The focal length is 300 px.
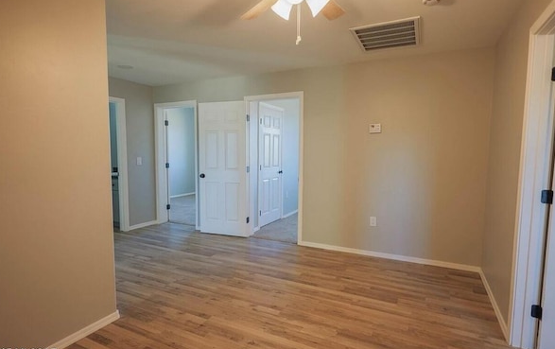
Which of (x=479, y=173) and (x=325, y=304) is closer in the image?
(x=325, y=304)

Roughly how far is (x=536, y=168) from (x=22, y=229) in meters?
3.09

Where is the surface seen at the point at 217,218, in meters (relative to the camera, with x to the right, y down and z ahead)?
(-0.93, 0.69, 4.66)

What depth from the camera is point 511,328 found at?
1.95 meters

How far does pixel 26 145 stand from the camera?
1722mm

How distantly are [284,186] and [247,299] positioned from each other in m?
3.39

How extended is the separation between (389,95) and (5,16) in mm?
3334

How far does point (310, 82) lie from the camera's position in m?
3.90

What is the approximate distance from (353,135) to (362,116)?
0.83 feet

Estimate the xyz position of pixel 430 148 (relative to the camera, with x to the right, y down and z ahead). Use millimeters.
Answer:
(1722, -296, 3316)

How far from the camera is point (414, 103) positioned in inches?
132

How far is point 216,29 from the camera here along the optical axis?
2.71m

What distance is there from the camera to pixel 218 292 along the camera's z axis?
271 centimetres

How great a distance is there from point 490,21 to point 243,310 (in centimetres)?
312

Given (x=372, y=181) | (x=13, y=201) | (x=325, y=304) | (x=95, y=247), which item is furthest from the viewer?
(x=372, y=181)

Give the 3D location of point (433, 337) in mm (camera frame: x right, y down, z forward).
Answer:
(1094, 1140, 2046)

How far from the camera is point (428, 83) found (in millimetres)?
3288

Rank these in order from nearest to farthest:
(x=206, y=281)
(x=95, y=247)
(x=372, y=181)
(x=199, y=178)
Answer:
(x=95, y=247)
(x=206, y=281)
(x=372, y=181)
(x=199, y=178)

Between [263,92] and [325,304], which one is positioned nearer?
[325,304]

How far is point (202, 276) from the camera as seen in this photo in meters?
3.06

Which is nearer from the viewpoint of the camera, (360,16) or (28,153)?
(28,153)

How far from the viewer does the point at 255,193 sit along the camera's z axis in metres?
4.75

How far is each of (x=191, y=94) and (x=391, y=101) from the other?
10.0ft
